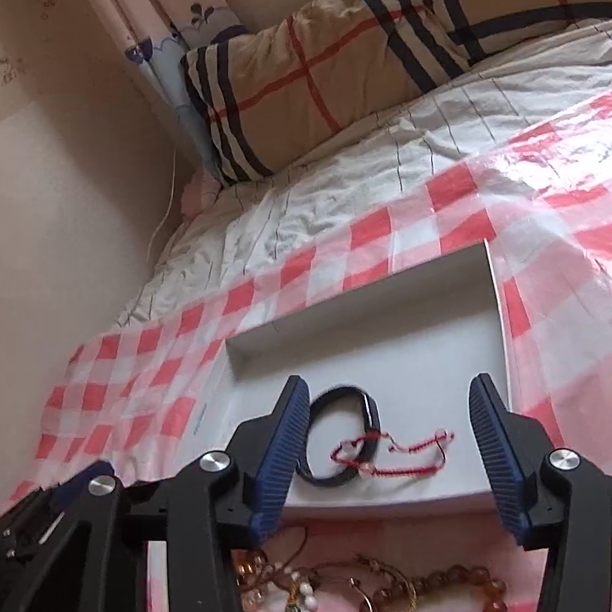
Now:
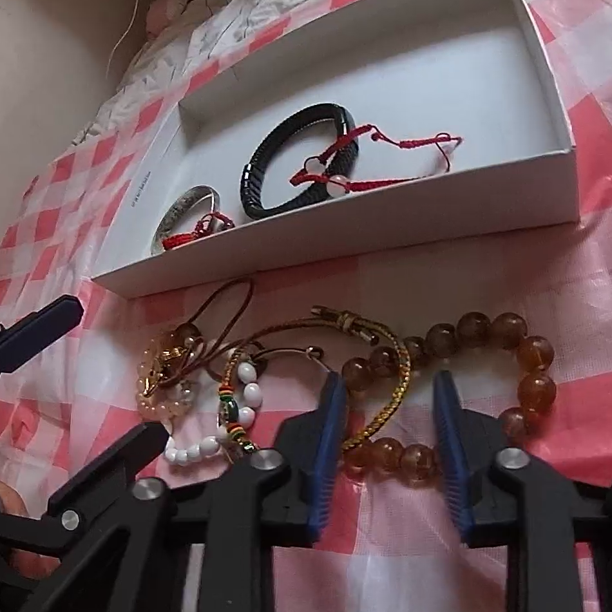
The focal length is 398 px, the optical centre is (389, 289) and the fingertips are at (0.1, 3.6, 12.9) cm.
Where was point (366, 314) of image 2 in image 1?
[388, 561]
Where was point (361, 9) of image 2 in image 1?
[376, 288]
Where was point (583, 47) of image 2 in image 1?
[550, 342]
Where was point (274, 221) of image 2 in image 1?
[324, 506]
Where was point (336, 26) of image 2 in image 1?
[358, 301]
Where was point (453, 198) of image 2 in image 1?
[443, 507]
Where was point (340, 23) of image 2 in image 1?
[360, 299]
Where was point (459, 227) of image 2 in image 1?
[448, 513]
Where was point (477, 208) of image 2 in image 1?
[457, 507]
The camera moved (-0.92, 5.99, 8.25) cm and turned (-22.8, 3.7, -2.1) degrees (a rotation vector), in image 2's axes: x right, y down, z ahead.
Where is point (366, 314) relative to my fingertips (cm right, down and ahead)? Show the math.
Same point in image 1: (388, 561)
Lens distortion: too large to triangulate
Depth by eye ~ 14.9 cm
Right of the camera = (x - centre x) * depth / focal length = (366 - 389) * 14.9 / 398 = -0.9 cm
Down from the camera = (y - centre y) * depth / focal length = (314 - 289) * 14.9 / 398 = 0.9 cm
Offset = (right, down, depth) - fingertips = (-0.9, 0.9, 14.9) - (0.1, 3.6, 12.9) = (-1.0, -2.7, 2.0) cm
Between the fingers? no
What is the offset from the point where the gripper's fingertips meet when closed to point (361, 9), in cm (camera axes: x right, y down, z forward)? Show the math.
Same point in image 1: (376, 288)
Lens distortion: too large to triangulate
Depth by eye ~ 21.8 cm
Right of the camera ~ -1.9 cm
Down from the camera ~ -18.8 cm
Offset = (right, down, depth) - fingertips = (-1.9, -18.8, 21.8) - (0.1, 3.6, 12.9) = (-2.0, -22.4, 8.9) cm
Between the fingers? no
